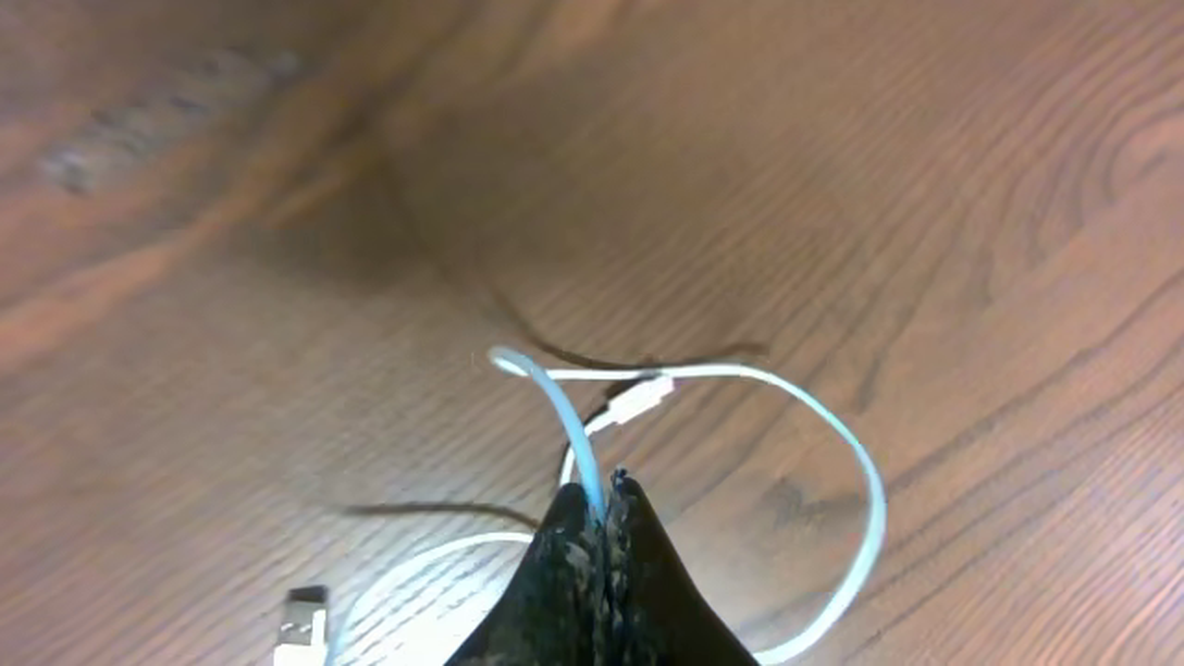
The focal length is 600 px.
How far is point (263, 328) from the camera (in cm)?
19.1
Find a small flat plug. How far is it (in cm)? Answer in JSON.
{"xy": [298, 620], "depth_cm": 19.3}
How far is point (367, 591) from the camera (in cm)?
19.8
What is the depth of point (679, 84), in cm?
22.4
